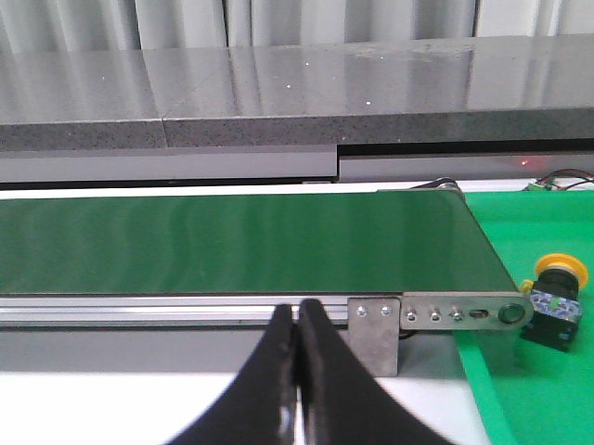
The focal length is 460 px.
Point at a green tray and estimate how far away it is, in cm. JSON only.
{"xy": [533, 388], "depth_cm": 30.7}
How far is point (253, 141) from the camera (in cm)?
58.5
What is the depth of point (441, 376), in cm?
32.4
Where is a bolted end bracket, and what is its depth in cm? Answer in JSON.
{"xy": [374, 317], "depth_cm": 30.1}
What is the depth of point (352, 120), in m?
0.56
